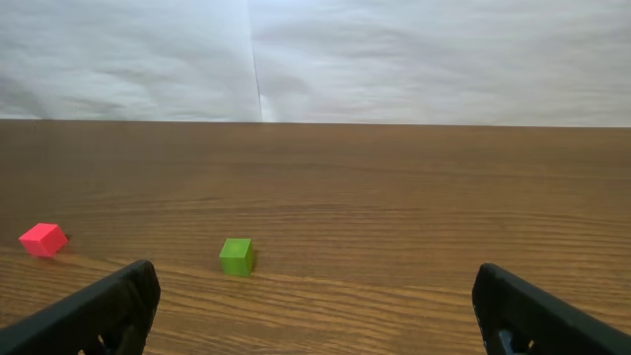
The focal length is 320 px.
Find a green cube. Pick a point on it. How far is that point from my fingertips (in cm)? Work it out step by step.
Where the fingertips would meet: at (315, 280), depth ≈ 9.9 cm
Green cube: at (238, 257), depth ≈ 31.9 cm
Forward = object depth - fingertip depth = 31.9 - 9.9 = 22.0 cm
Right of the fingertips ≈ -7.6 cm
Down from the fingertips ≈ 4.5 cm
Total distance = √(forward² + right² + down²) = √(22.0² + (-7.6)² + 4.5²) = 23.7 cm
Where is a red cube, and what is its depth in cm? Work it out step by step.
Pixel: (44, 240)
Edge pixels: (34, 227), (54, 253)
Size in the image = √((54 - 34)² + (253 - 227)²) = 33 px
True size ≈ 3.8 cm
Depth = focal length · true size / size in the image = 320 · 3.8 / 33 = 36.8 cm
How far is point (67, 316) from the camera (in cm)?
6.8
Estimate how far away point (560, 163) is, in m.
0.480
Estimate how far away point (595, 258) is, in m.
0.324
